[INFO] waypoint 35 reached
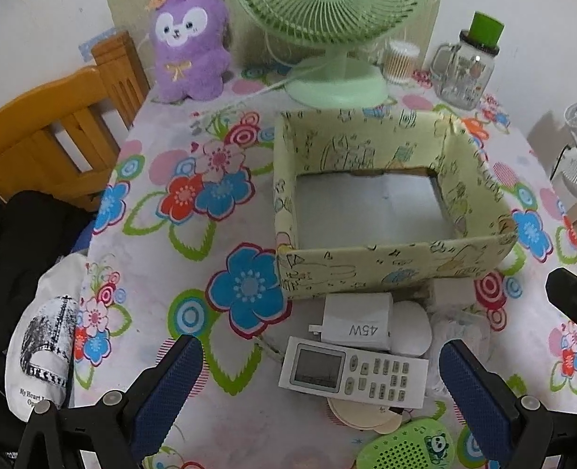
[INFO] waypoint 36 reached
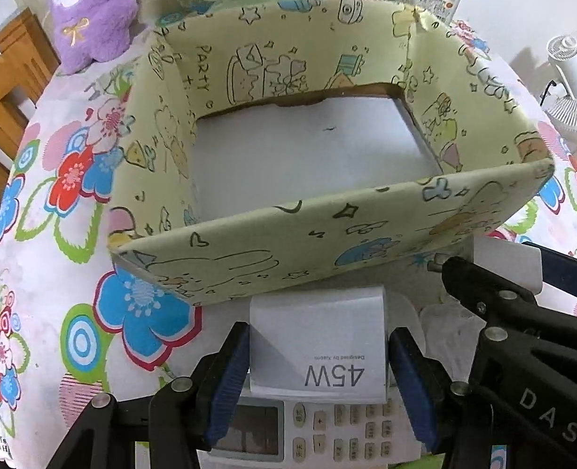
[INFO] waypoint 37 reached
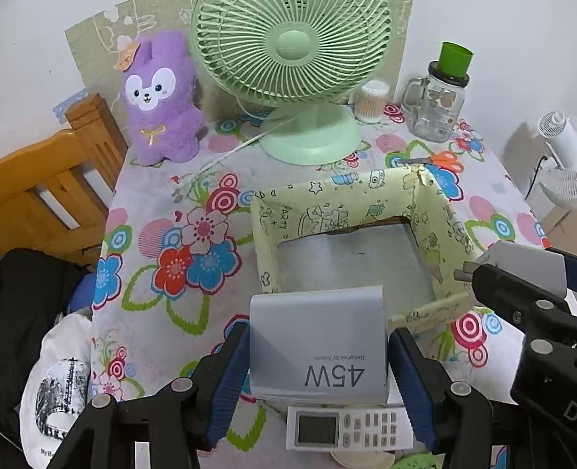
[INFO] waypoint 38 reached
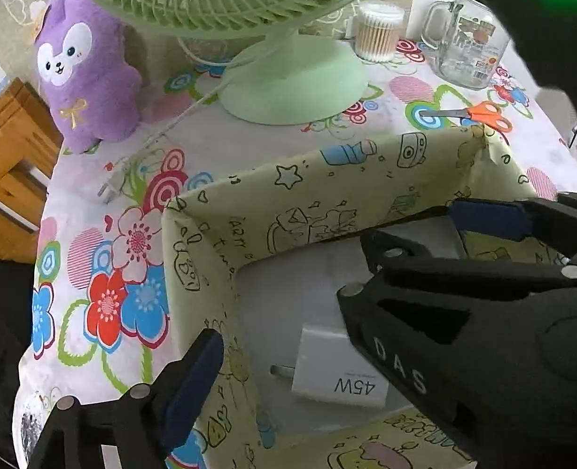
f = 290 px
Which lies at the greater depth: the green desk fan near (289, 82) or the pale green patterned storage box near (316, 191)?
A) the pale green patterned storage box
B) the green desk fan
B
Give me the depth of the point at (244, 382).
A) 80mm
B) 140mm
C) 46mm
B
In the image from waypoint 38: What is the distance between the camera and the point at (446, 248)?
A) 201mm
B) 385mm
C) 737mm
A
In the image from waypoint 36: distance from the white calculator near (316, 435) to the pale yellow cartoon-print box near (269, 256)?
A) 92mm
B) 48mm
A
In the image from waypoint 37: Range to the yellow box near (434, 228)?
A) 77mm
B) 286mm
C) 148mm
B
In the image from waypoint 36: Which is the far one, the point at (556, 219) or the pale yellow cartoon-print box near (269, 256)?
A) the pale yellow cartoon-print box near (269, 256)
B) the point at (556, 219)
B
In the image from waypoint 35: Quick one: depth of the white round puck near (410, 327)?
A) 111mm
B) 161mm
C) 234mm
C
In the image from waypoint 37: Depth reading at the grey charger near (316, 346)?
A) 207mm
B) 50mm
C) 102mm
C
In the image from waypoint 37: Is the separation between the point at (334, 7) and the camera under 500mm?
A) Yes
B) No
A
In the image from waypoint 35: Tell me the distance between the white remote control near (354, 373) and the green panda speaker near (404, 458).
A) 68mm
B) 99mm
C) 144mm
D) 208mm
B
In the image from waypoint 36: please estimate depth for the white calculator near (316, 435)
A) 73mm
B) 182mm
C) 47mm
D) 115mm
D
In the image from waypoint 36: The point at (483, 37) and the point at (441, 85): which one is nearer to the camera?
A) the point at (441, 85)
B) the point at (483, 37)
A
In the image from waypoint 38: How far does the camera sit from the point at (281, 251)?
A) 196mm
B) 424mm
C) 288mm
A
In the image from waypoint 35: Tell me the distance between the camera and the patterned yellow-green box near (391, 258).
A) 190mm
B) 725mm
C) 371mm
A
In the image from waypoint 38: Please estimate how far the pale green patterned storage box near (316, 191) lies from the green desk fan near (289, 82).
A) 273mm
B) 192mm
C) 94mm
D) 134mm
B
